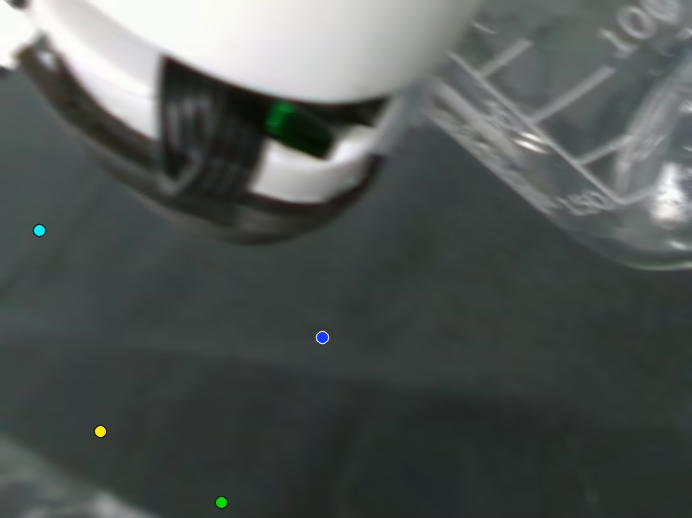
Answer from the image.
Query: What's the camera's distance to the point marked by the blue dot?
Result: Looks like 24.1 cm.
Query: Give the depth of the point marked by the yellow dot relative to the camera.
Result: Roughly 27.4 cm from the viewpoint.
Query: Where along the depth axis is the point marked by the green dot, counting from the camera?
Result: It's about 22.3 cm away.
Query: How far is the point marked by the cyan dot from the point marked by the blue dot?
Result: About 22.8 cm.
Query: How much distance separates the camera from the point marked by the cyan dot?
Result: Roughly 40.5 cm from the viewpoint.
